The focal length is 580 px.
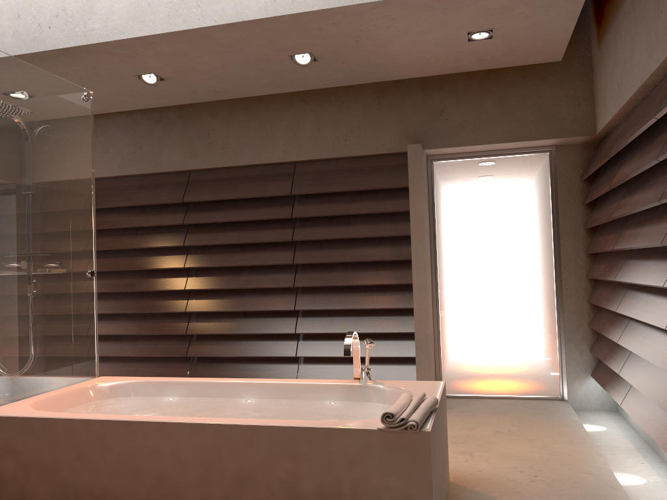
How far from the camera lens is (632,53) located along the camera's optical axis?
3.20 metres

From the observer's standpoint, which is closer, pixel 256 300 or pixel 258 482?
pixel 258 482

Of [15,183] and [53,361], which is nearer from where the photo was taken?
[15,183]

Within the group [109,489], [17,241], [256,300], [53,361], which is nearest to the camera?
[109,489]

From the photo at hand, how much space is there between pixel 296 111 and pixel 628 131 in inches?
102

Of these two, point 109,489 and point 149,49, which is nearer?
point 109,489

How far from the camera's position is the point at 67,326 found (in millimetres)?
3172

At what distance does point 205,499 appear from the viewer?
225 cm

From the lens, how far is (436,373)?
474cm

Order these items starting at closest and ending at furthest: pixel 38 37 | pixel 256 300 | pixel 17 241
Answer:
1. pixel 17 241
2. pixel 38 37
3. pixel 256 300

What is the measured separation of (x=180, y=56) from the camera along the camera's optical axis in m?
3.75

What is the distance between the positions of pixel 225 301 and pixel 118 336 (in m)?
1.12

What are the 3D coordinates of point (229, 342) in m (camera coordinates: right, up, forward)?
(-0.88, -0.78, 4.90)

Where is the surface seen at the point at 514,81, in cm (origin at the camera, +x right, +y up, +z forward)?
(138, 129, 439)

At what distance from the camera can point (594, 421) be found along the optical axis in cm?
414

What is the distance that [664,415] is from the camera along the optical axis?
9.30 ft

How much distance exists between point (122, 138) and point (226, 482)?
385cm

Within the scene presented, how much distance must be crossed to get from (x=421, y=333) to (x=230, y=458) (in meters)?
2.30

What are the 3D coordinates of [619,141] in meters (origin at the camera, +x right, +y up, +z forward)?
(1.66, 0.63, 3.34)

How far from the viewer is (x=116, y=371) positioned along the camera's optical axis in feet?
16.8

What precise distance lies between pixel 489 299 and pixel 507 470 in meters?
1.85

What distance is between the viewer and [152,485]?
7.59ft

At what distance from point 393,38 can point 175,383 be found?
2.43m
